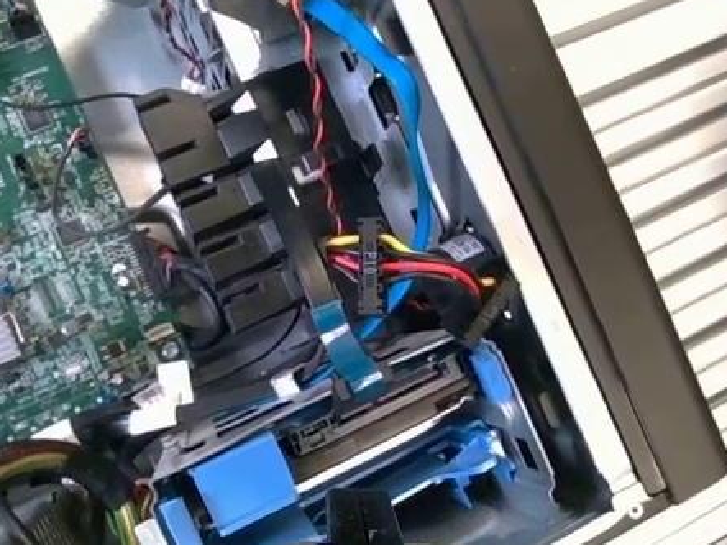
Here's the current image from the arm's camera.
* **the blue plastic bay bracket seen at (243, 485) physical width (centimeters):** 2.6
